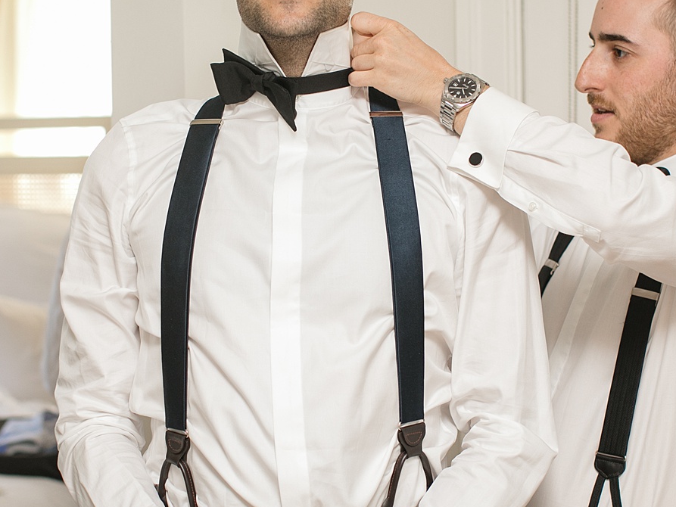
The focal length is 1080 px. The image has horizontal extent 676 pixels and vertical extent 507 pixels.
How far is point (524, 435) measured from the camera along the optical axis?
4.12 feet

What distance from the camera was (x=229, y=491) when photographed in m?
1.27

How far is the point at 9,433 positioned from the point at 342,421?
6.51ft

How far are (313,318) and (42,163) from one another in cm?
337

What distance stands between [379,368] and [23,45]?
3.79 m

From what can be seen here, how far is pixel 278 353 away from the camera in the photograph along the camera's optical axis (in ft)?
4.18

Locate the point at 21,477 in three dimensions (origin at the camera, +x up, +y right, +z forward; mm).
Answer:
(-569, -804, 2748)

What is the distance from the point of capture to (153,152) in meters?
1.39

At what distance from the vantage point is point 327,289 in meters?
1.29

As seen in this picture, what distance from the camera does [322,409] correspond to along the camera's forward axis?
126cm

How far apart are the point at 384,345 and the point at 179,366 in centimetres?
25

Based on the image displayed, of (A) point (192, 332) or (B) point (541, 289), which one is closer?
(A) point (192, 332)

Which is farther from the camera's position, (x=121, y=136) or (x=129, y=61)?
(x=129, y=61)

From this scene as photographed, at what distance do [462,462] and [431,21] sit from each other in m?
1.10

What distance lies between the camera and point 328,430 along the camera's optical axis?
1259mm

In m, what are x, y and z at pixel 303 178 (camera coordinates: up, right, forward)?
(0.09, -0.04, 1.33)

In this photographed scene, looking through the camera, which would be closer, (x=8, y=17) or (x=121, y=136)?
(x=121, y=136)

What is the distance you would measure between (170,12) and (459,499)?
0.97 metres

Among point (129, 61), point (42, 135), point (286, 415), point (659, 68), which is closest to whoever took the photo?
point (286, 415)

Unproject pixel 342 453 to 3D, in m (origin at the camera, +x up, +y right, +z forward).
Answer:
(-0.24, 0.01, 1.26)

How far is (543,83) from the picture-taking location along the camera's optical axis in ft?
6.77

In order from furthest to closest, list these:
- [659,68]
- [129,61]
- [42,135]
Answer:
[42,135] → [129,61] → [659,68]

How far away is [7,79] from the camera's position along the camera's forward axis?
4685 mm
